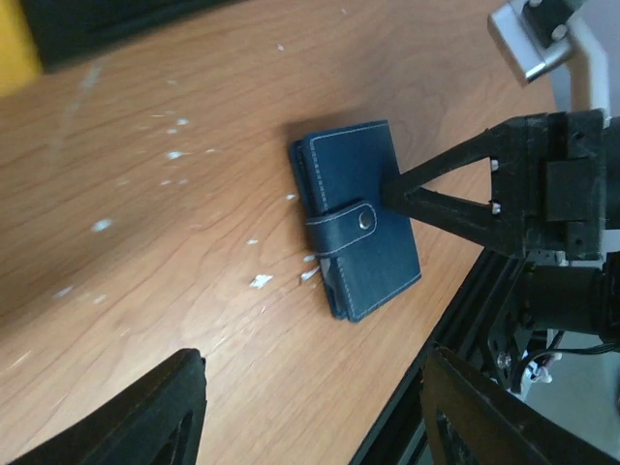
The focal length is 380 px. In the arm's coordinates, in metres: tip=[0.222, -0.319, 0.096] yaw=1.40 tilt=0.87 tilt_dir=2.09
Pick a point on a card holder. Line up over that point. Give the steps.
Card holder: at (362, 241)
Where the gripper would land: (175, 329)
Gap right in the picture ≈ 0.098 m
Gap up in the picture ≈ 0.039 m
Picture right, in the arm's axes = (cos(yaw), sin(yaw)) = (cos(1.40), sin(1.40)) = (0.170, 0.985)
Picture up, in the arm's axes = (-sin(yaw), cos(yaw)) = (-0.985, 0.170)
Move = gap right × picture right + gap up × picture up = 0.098 × (0.170, 0.985) + 0.039 × (-0.985, 0.170) = (-0.022, 0.103) m
Target = tip + move = (0.222, -0.319) + (-0.022, 0.103) = (0.200, -0.216) m
Length of the move = √((-0.022)² + 0.103²) = 0.105 m
Lined up already (within 0.02 m)? 0.105 ≥ 0.02, so no
